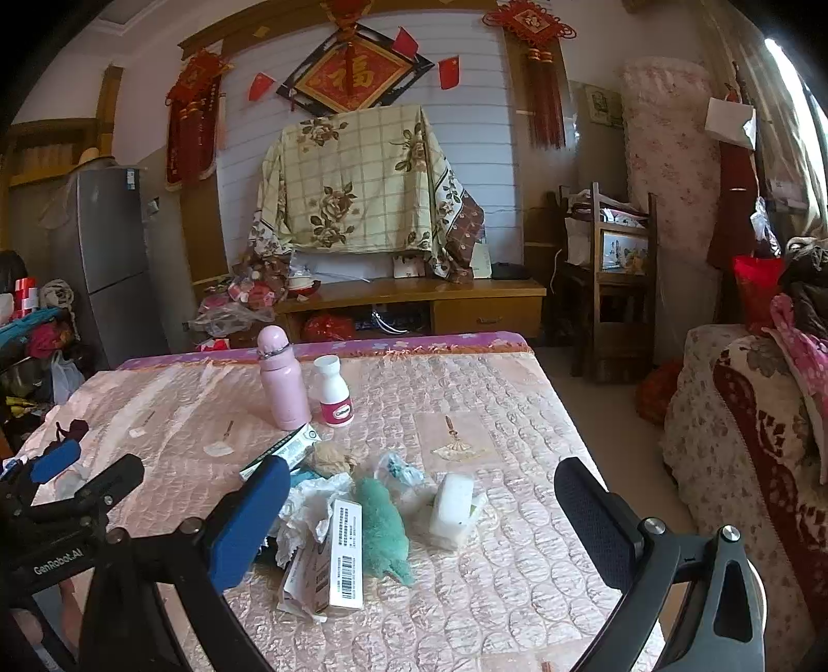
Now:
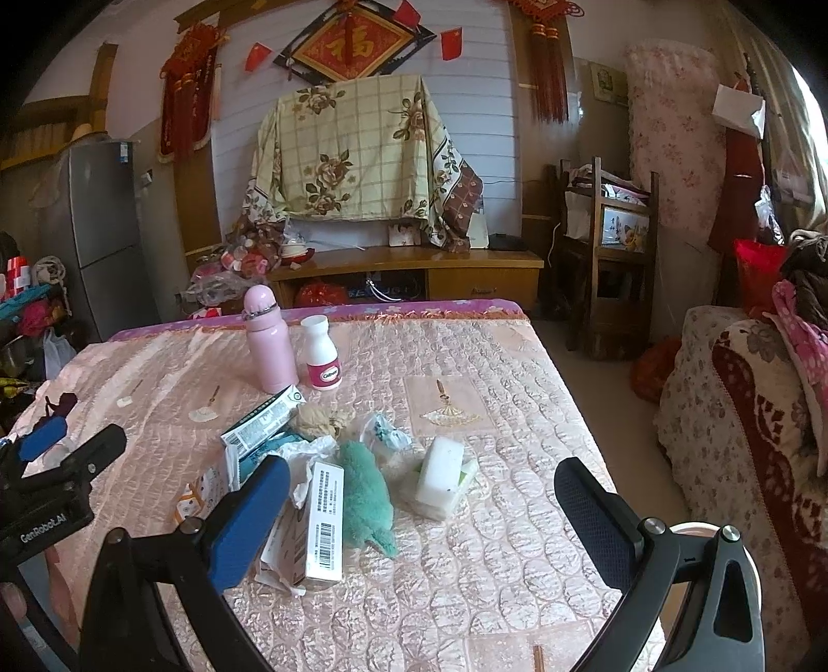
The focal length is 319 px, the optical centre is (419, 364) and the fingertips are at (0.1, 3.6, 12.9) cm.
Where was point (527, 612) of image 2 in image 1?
[535, 632]
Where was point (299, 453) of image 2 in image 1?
[318, 490]
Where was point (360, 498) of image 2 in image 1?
[378, 531]
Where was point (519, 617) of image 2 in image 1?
[528, 637]
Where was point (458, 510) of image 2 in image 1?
[469, 540]
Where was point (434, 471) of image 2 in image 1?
[446, 505]
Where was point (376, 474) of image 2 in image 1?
[391, 509]
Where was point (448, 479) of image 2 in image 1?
[460, 513]
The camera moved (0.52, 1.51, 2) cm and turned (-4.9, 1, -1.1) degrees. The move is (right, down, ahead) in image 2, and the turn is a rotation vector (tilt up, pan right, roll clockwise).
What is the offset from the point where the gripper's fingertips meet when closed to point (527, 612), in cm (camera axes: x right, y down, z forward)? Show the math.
Same point in image 1: (535, 632)
Lens distortion: too large to triangulate
Depth by eye ≈ 18.8 cm
Right of the camera ≈ 8.7 cm
Down from the camera ≈ 20.1 cm
Offset = (right, down, depth) - fingertips = (8.7, 20.1, 18.8) - (0.1, 3.6, 12.9) = (8.6, 16.5, 5.9) cm
Between the fingers? no
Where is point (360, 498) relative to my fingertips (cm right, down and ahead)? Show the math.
Same point in image 1: (378, 531)
Lens distortion: significant, but it mostly cancels in the depth
Without the rotation = (378, 531) rotated by (4.9, -1, 1.1) degrees = (371, 497)
Shift in x = 371 - 360 = 11 px
Pixels from centre = 371 - 419 = -48 px
Depth = (focal length · move right - pixels from centre · move ahead) / shift = (319 · 0.52 - (-48) · 2) / 11 = (165.88 - (-96)) / 11 = 261.88 / 11 = 23.8 cm
Right of the camera ≈ -4.7 cm
Down from the camera ≈ 10.8 cm
Offset = (right, down, depth) - fingertips = (-4.7, 10.8, 23.8) - (0.1, 3.6, 12.9) = (-4.8, 7.2, 10.9) cm
Between the fingers? no
